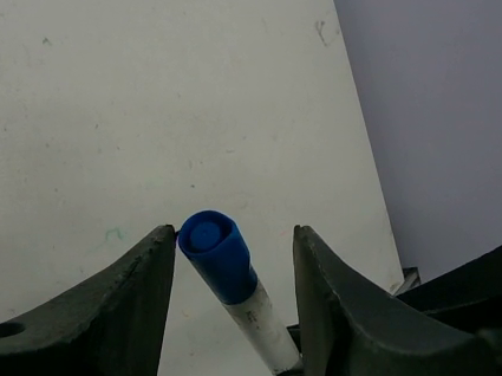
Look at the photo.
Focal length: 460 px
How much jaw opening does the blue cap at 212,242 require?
1.6 cm, roughly.
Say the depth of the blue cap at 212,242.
The blue cap at 212,242 sits about 12.8 cm away.
